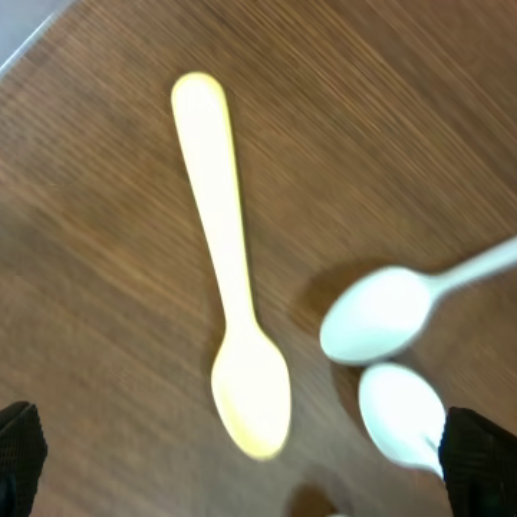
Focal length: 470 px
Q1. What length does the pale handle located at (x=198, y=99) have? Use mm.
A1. My estimate is 104 mm.

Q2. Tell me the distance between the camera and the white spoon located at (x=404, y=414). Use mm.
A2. About 211 mm.

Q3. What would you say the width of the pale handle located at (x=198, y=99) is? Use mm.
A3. It's about 17 mm across.

